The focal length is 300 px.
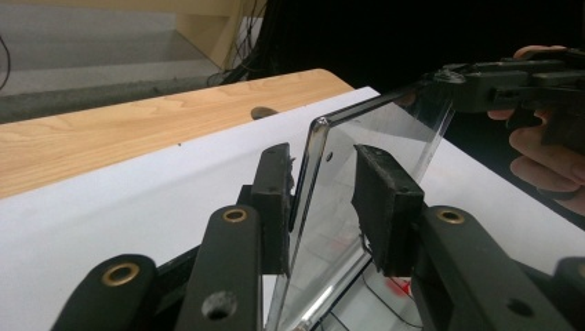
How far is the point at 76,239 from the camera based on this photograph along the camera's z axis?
194mm

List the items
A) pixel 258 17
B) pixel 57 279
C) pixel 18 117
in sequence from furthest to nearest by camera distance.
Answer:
pixel 258 17
pixel 18 117
pixel 57 279

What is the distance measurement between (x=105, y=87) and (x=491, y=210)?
5.183ft

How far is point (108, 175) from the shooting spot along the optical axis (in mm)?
237

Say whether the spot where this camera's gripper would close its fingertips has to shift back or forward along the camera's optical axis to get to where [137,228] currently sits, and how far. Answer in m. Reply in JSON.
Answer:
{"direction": "forward", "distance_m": 0.102}

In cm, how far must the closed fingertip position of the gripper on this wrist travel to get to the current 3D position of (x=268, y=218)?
3.7

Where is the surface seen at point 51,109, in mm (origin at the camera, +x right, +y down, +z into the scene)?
(-973, -227, 1200)

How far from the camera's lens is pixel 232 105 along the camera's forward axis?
1.331 ft

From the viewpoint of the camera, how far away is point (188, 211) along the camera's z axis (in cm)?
23.8

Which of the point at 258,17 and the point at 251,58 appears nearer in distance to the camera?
the point at 251,58

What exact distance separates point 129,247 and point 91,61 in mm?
1680

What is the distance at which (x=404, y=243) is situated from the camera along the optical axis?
3.11 inches

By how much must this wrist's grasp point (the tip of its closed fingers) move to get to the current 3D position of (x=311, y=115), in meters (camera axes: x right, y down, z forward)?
(0.016, -0.072, 0.302)

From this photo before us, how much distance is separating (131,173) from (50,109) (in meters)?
1.29

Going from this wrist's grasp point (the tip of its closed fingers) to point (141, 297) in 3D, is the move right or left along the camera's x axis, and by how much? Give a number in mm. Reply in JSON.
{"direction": "left", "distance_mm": 36}

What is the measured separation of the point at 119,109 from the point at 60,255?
0.620 feet

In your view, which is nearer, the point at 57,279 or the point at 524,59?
the point at 57,279

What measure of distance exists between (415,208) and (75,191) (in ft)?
0.78

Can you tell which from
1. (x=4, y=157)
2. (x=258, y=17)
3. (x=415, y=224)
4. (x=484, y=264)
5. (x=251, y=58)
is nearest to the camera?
(x=484, y=264)

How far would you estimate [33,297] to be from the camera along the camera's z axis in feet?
0.54

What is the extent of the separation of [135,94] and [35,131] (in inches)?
51.84

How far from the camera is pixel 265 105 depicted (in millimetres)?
433

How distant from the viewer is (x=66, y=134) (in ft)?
0.91

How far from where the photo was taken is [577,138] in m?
0.21

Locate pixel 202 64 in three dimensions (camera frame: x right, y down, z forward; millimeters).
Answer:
(-553, -622, 1828)

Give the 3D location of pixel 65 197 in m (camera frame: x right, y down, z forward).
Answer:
(-0.162, 0.023, 0.211)

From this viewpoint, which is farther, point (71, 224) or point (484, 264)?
point (71, 224)
